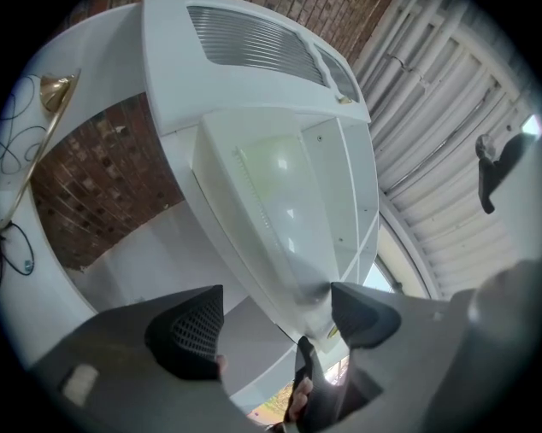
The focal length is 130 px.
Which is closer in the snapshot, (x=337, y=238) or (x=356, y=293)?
(x=356, y=293)

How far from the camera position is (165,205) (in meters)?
0.60

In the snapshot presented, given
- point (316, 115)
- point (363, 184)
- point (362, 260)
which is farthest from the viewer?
point (362, 260)

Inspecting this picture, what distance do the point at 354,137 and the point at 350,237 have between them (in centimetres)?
40.3

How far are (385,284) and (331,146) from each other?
68.96 inches

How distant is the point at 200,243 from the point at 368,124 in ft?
4.64

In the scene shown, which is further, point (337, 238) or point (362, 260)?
point (362, 260)

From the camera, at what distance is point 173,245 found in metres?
0.58

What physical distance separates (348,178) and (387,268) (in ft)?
5.51

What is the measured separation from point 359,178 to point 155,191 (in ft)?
3.13

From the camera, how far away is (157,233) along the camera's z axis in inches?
22.40

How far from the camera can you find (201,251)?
0.62 m

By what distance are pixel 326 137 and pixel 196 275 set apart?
2.502 ft

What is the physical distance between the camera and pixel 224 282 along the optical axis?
1.961 feet

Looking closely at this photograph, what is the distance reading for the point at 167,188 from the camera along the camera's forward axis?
54.4 centimetres

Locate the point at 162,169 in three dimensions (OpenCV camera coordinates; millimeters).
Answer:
(-482, -209, 454)

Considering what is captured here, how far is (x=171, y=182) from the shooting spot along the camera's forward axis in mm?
539

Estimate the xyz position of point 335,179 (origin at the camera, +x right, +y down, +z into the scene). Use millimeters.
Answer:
(162, -93, 297)

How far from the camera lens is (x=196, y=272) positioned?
0.57 meters

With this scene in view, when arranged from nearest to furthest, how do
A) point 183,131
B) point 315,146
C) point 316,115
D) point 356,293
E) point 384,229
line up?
point 356,293 → point 183,131 → point 316,115 → point 315,146 → point 384,229

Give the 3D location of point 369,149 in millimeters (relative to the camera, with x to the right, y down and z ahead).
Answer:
(389, -266, 402)

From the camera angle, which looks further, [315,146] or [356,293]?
[315,146]

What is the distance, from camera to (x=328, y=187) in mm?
322
